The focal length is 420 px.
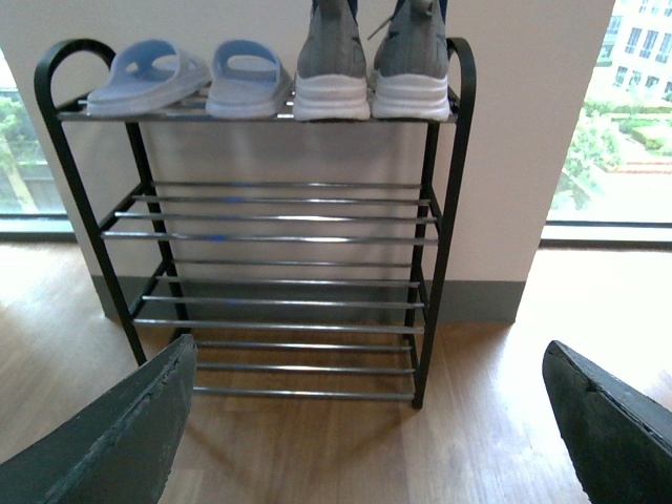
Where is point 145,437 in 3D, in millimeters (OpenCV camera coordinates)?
(-35, 33, 77)

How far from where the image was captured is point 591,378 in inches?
3.25

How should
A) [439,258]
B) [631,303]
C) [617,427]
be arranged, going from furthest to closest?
[631,303] → [439,258] → [617,427]

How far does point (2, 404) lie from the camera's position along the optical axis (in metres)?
0.798

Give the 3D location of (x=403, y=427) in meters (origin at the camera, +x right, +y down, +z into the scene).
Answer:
(0.121, 0.307, 0.748)

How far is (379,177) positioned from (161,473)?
71.2 centimetres

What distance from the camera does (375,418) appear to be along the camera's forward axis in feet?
2.514

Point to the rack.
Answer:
[252, 236]

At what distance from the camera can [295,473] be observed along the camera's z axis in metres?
0.683

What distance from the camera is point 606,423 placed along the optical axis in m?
0.078

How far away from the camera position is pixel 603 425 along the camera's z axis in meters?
0.079

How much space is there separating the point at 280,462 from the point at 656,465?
71.8 centimetres

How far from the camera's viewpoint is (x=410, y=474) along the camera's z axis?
2.220 ft

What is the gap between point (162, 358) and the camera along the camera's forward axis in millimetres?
87

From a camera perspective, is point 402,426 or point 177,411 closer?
point 177,411

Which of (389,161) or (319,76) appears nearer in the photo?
(319,76)

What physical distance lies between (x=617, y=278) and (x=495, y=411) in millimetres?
615

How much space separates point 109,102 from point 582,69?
679 millimetres
